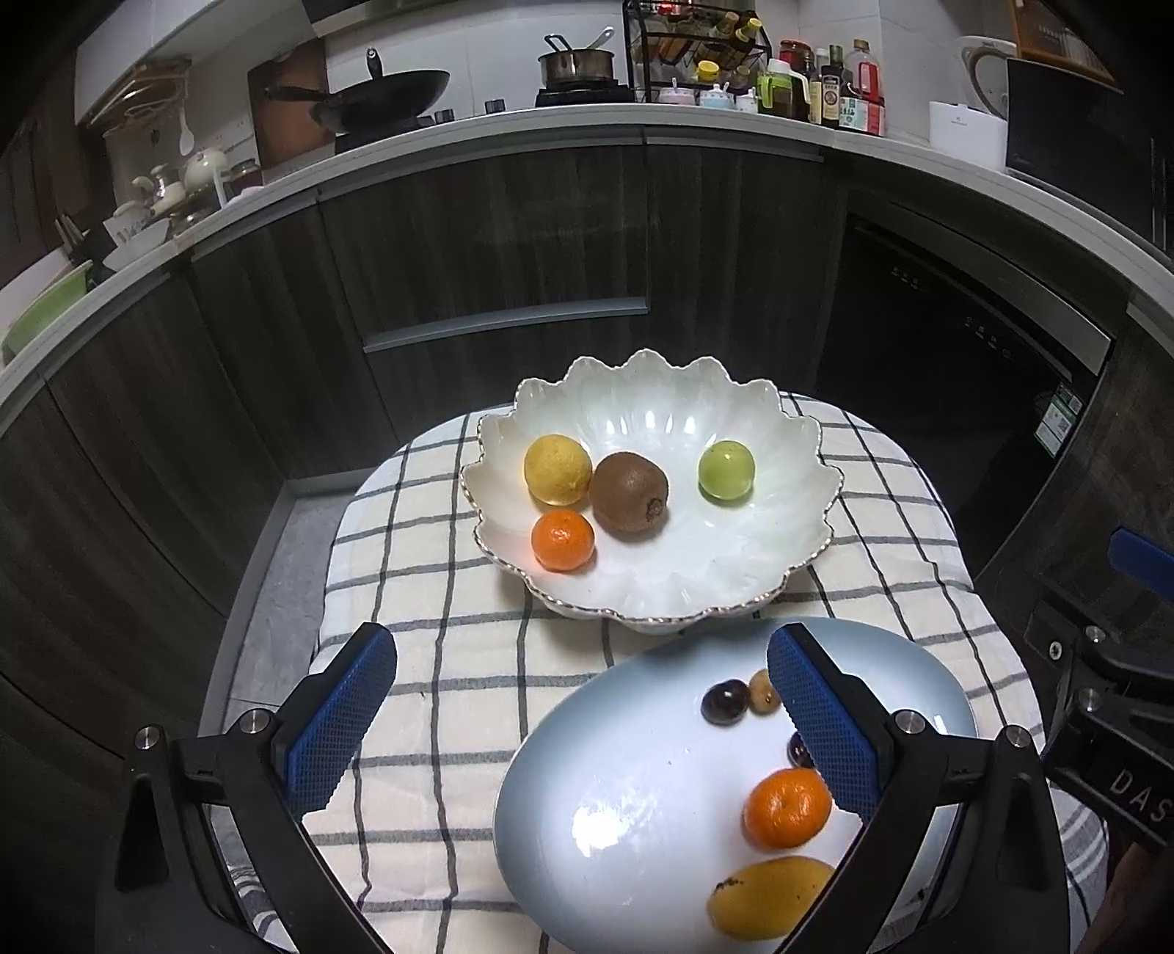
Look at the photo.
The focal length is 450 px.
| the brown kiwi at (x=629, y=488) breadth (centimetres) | 5.9 |
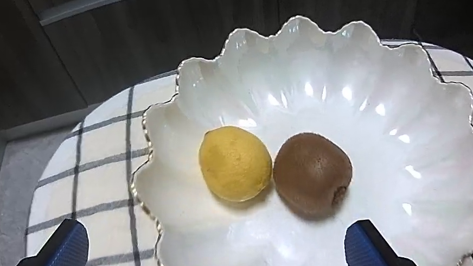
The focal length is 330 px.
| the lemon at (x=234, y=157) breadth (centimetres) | 5.4 |
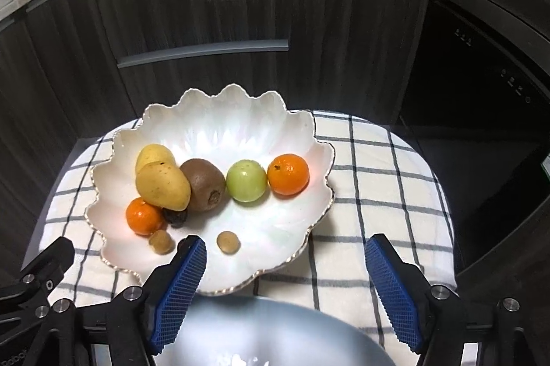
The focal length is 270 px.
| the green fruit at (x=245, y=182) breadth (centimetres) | 4.6 |
